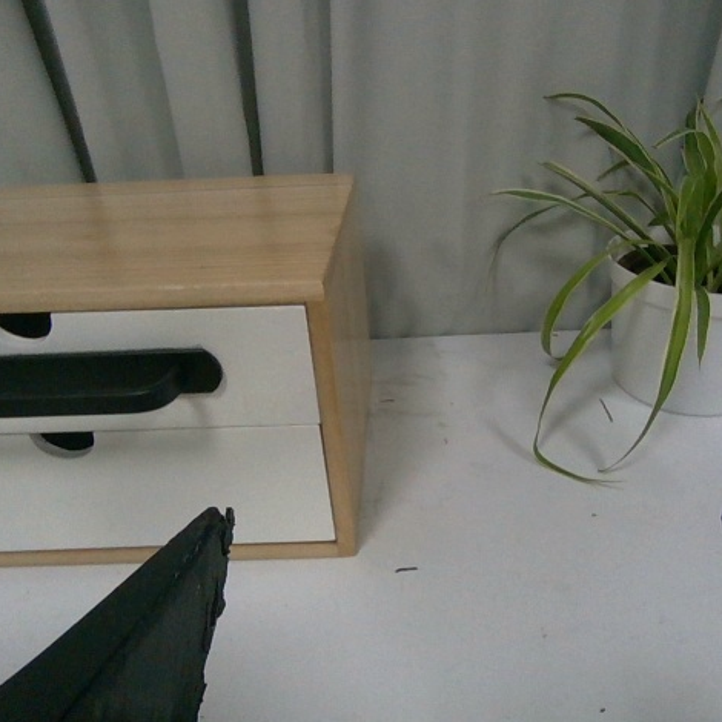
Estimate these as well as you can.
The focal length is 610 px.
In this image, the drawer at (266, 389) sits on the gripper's left.
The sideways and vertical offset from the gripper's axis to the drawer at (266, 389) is 88 millimeters to the left and 116 millimeters down.
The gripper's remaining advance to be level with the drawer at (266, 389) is 227 millimeters.
